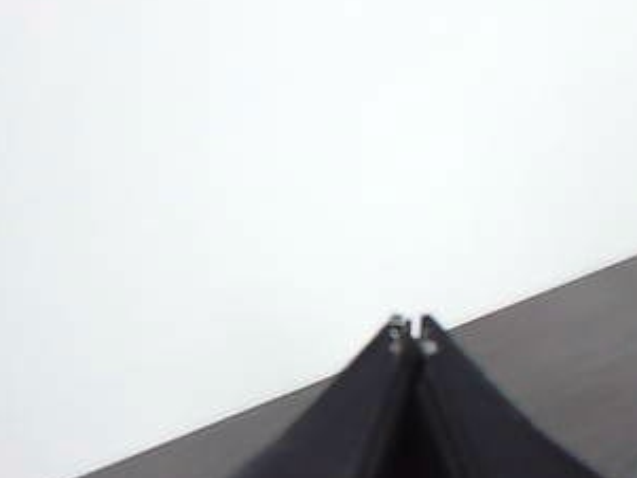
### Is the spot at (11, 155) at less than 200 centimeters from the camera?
Yes.

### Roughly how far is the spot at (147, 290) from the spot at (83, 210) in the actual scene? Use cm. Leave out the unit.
9

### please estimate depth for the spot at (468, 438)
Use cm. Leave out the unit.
10

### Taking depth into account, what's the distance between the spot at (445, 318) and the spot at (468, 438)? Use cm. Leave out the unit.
84

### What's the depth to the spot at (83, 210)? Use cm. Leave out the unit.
85

